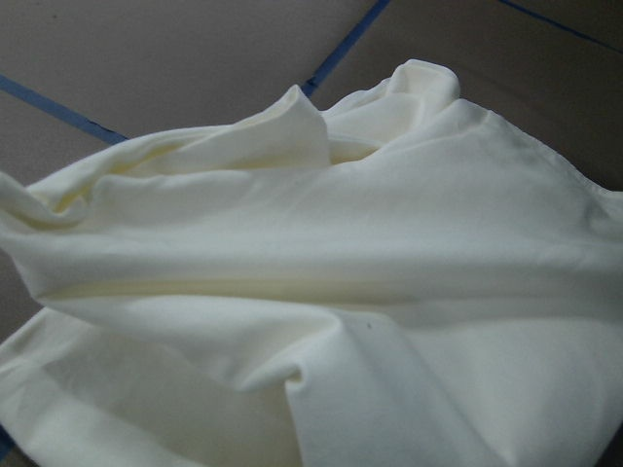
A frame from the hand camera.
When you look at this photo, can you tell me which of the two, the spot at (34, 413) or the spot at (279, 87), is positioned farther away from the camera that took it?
spot at (279, 87)
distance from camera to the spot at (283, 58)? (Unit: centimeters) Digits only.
35.3
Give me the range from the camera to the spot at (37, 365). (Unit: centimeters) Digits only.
18.6
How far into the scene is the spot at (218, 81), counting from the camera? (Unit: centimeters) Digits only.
32.4
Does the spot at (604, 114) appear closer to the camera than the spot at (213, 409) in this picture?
No.
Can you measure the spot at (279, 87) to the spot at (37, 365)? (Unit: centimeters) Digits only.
23.7
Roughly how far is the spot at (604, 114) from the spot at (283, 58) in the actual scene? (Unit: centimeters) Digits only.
28.7
